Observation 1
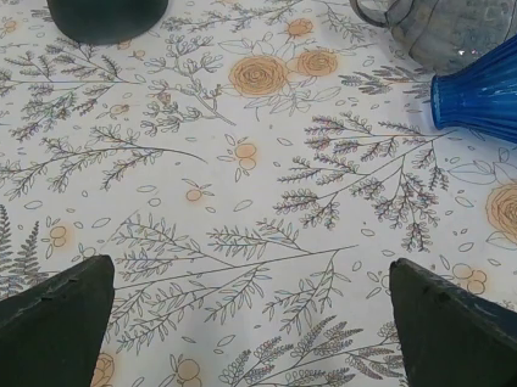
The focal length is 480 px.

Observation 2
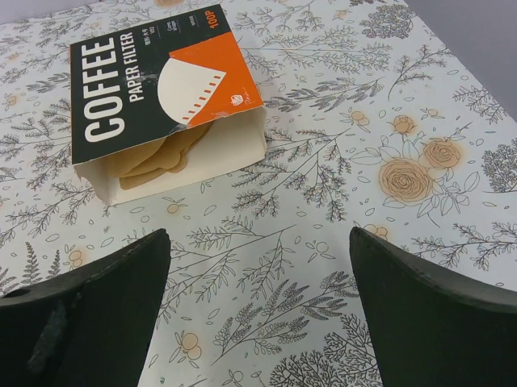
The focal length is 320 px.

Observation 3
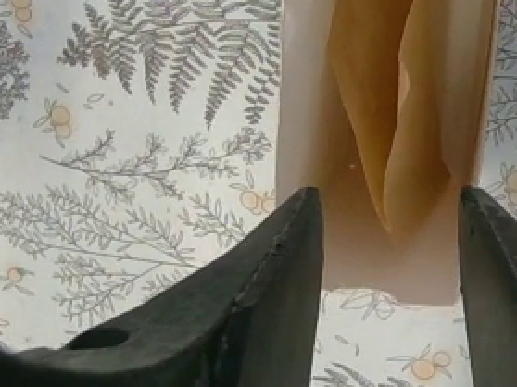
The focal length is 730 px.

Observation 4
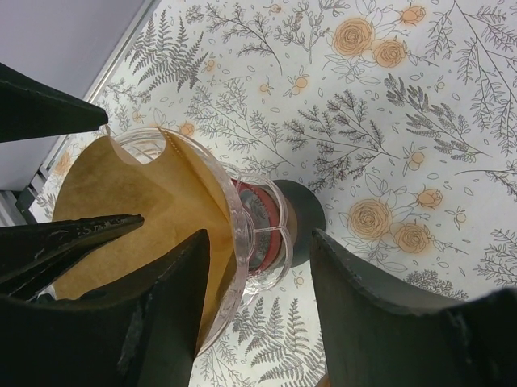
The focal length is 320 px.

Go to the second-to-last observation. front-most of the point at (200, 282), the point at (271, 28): point at (200, 282)
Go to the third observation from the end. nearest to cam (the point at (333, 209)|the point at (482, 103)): point at (333, 209)
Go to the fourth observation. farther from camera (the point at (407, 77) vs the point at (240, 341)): point at (240, 341)
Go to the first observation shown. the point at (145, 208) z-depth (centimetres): 26.9
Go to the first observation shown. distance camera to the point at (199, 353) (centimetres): 22.1
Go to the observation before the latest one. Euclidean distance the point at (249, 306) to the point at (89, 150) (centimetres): 31.0
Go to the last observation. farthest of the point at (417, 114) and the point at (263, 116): point at (263, 116)
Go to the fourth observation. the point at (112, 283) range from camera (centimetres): 8.5
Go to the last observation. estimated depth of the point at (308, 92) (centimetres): 32.9
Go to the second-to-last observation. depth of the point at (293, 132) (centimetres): 22.4
